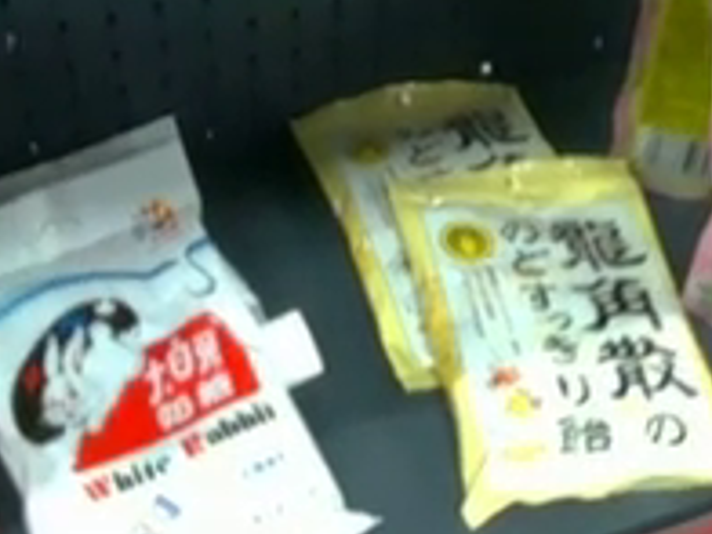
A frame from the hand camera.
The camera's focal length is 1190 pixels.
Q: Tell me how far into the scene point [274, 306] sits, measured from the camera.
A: That's 602mm.
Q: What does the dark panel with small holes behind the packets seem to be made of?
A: Probably metal
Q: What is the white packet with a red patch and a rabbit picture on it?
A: A bag of White Rabbit candy
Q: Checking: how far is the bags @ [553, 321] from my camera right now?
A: That's 575mm.
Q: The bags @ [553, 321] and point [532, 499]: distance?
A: About 89mm.
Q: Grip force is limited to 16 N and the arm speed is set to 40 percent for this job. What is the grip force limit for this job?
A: The grip force limit is 16 N.
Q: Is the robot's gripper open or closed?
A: No gripper is clearly visible
